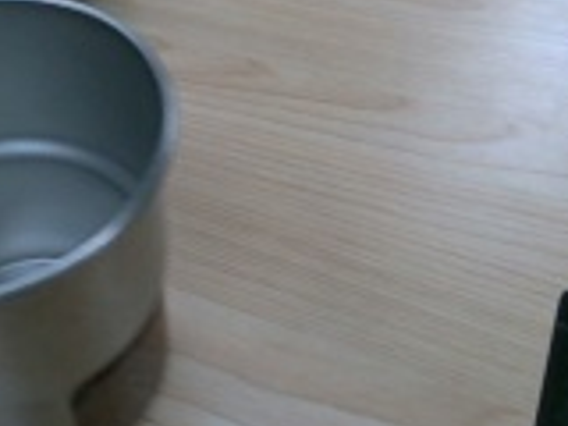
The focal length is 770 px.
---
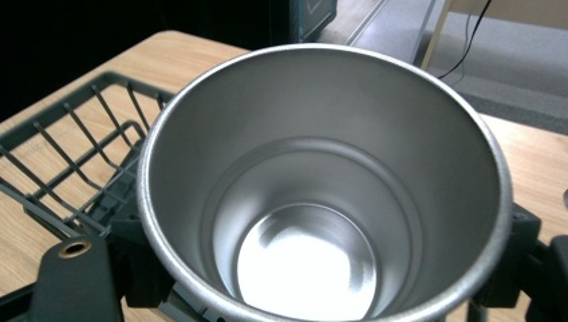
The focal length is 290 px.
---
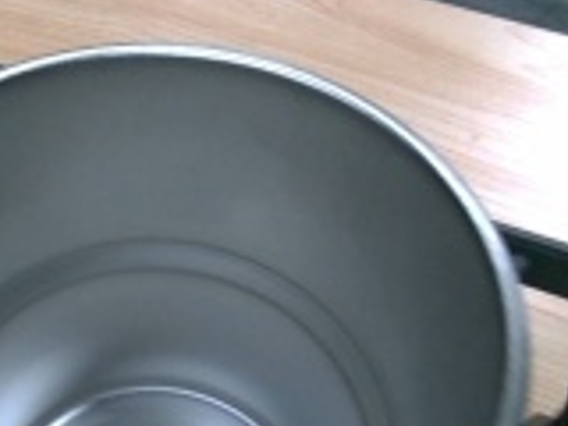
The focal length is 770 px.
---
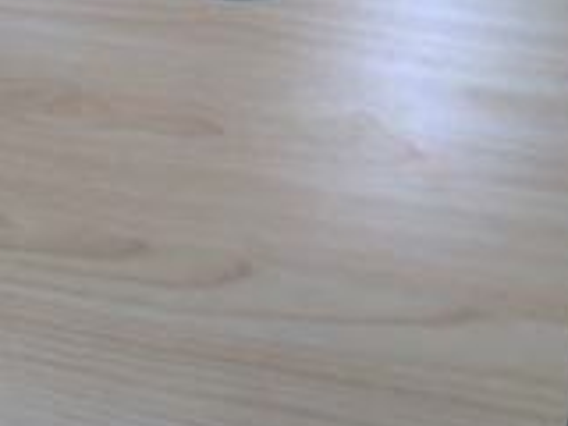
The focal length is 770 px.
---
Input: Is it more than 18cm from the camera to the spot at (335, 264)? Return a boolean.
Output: true
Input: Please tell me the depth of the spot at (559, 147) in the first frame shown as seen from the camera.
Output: 25cm
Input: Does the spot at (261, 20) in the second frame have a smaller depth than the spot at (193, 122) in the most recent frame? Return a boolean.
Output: false
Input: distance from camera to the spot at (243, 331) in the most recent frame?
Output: 22cm
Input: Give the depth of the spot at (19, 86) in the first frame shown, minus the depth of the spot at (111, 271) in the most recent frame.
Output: -6cm
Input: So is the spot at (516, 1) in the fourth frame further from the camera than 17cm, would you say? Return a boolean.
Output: true
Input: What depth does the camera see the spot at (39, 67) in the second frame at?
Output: 84cm
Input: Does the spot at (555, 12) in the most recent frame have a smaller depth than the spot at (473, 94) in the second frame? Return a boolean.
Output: true
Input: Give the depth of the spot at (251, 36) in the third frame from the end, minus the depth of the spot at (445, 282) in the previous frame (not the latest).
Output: 120cm
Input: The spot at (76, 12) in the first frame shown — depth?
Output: 15cm
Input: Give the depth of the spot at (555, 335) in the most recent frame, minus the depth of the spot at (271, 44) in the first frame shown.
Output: -5cm
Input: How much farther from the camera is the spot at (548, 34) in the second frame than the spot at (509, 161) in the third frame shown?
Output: 139cm
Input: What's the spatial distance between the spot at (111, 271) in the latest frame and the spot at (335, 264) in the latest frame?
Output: 7cm
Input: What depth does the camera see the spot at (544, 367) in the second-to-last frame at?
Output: 23cm
